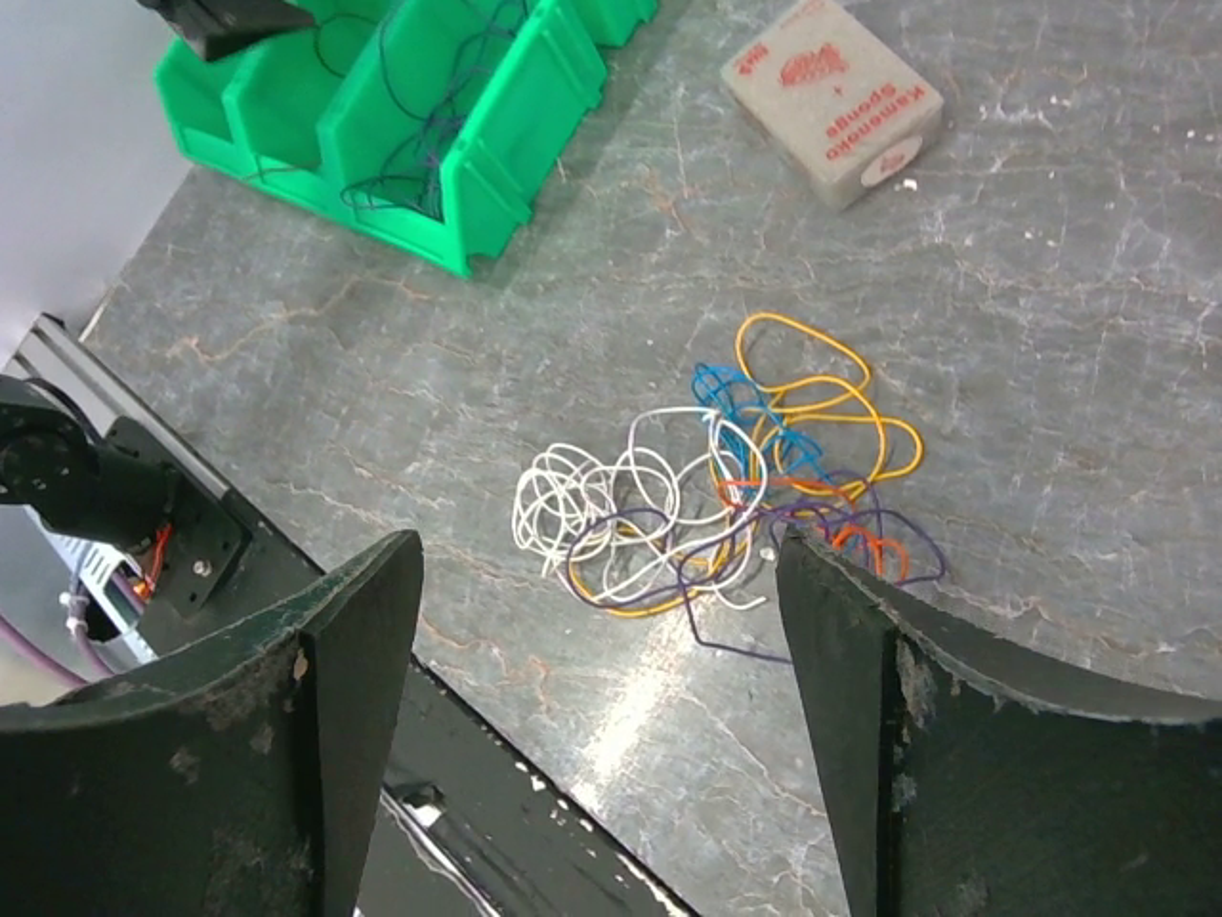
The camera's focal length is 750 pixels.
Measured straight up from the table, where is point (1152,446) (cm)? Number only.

0.0

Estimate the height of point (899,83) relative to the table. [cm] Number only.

2.7

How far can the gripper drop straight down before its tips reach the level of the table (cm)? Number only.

21.6

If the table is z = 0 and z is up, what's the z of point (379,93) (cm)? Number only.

7.0

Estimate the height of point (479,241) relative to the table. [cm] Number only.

2.7

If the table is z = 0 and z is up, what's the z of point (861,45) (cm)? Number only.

2.8

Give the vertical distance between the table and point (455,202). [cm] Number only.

6.2

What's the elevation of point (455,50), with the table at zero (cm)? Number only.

4.3

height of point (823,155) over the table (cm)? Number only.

2.7

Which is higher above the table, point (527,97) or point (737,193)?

point (527,97)

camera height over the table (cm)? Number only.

35.0

